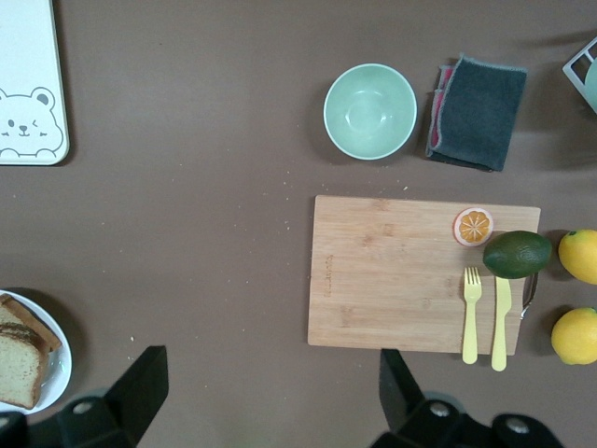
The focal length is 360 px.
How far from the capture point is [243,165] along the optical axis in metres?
0.535

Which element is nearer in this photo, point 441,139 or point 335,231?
point 441,139

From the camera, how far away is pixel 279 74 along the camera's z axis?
1.667ft

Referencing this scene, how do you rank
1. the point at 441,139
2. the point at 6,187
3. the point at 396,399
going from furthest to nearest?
1. the point at 6,187
2. the point at 441,139
3. the point at 396,399

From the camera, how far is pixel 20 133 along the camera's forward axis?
533 millimetres

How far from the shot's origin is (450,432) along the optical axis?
9.5cm

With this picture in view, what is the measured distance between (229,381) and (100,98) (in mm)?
488

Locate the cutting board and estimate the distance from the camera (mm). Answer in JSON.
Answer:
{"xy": [392, 276], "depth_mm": 544}

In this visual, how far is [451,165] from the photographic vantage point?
524mm

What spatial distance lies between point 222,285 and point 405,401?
19.19 inches

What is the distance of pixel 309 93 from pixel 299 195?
0.478ft

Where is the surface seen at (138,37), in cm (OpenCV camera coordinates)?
(-23.0, -26.6, 50.6)

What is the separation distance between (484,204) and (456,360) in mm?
258

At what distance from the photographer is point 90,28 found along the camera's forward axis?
506 millimetres

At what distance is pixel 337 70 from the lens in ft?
1.655

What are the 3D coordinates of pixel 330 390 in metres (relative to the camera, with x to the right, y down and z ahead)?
(0.050, 0.277, 0.603)

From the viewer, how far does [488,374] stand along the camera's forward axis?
58.6 centimetres

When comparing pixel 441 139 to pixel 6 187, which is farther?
pixel 6 187
